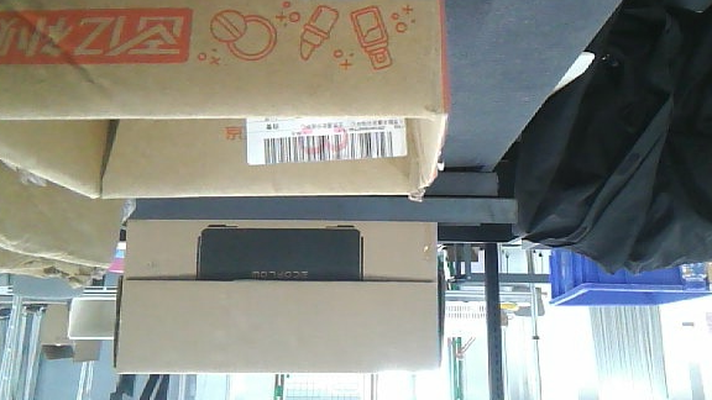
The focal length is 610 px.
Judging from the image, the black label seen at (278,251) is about 0.245 m long.
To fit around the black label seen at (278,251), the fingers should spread 0.074 m.
